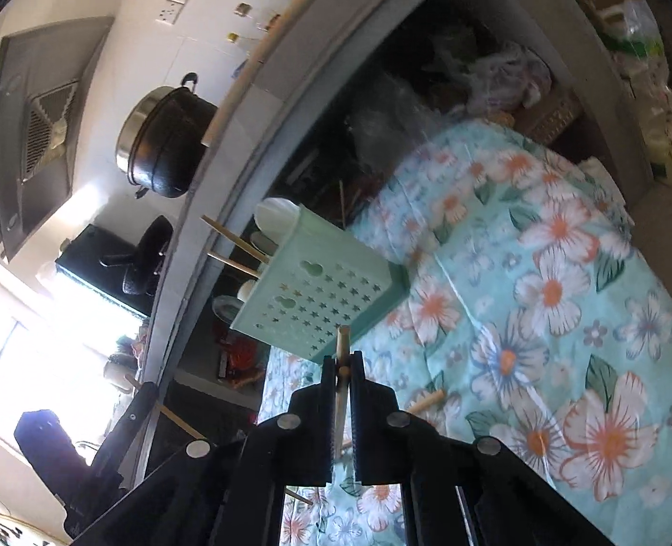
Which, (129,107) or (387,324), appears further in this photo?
(129,107)

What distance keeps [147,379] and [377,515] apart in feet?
3.423

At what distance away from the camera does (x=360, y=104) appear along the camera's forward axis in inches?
22.03

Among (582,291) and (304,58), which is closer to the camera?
(582,291)

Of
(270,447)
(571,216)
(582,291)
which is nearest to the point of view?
(270,447)

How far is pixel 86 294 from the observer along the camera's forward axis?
3.125 ft

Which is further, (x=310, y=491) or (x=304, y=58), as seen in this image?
(x=304, y=58)

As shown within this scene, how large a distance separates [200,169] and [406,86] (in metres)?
0.421

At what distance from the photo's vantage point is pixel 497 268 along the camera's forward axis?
0.727 feet

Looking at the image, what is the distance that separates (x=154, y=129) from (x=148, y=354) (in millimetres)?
655

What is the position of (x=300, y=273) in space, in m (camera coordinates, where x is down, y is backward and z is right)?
(0.000, -0.303, -0.037)

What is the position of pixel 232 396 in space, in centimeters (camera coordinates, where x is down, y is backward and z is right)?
(47.2, -101.8, -40.2)

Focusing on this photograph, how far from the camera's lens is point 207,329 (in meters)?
1.093

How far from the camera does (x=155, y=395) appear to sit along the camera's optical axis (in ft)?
0.715

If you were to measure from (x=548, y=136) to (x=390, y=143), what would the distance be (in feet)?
1.074

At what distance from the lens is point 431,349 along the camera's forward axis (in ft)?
0.790

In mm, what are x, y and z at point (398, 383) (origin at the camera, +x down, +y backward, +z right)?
(99, -248, 56)

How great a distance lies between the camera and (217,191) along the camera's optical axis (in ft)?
1.398

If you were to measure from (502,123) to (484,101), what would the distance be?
2.39 inches

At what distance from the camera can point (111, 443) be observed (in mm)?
148

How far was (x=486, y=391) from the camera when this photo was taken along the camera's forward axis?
17.6 centimetres

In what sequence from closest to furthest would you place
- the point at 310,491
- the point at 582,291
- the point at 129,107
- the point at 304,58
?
the point at 582,291 → the point at 310,491 → the point at 304,58 → the point at 129,107

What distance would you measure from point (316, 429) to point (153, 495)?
0.046 m
